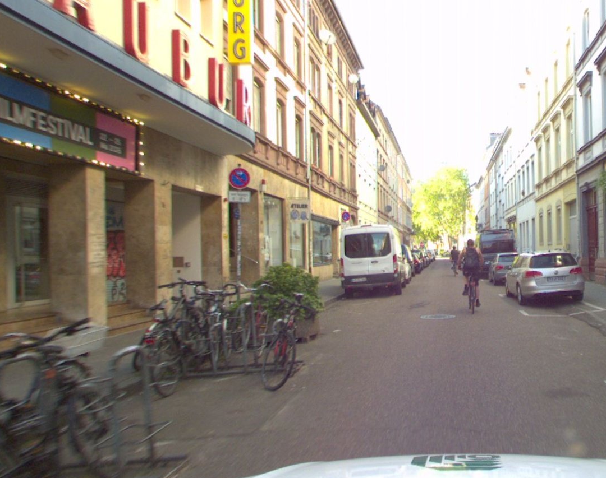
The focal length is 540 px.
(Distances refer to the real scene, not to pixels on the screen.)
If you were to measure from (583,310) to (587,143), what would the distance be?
10.4 meters

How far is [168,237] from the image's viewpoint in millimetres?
12910

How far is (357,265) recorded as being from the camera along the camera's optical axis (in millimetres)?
18759

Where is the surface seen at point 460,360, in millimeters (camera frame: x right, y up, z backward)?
(2110, -1619, -7020)

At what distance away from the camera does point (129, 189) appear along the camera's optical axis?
1254cm

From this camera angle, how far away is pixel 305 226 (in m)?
24.6

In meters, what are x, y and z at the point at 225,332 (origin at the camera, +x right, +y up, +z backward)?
(-0.99, -1.30, -8.18)

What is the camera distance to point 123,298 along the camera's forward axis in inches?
569

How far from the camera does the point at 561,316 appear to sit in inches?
450

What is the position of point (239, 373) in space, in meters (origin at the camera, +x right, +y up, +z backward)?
(-0.76, -1.78, -7.71)

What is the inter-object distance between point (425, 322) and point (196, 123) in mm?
6178

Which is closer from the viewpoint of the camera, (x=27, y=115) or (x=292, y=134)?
(x=27, y=115)

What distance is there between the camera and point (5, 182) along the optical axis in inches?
451

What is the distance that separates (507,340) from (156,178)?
7.96m

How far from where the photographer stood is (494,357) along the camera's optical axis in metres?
7.14

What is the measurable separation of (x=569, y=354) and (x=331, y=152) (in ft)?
80.9

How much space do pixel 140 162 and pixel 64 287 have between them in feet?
9.27

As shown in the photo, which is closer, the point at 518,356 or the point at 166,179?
the point at 518,356

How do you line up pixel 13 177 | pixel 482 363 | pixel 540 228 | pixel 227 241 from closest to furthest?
pixel 482 363 → pixel 13 177 → pixel 227 241 → pixel 540 228

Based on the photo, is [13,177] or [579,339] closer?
[579,339]

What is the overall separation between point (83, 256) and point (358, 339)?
476 cm

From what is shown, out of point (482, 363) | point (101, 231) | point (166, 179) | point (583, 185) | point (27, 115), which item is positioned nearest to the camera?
point (482, 363)

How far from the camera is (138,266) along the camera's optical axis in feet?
41.0
